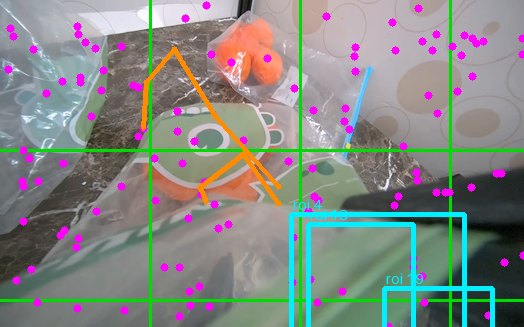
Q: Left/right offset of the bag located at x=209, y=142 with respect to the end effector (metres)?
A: 0.058 left
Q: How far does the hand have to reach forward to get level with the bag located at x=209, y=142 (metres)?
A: 0.136
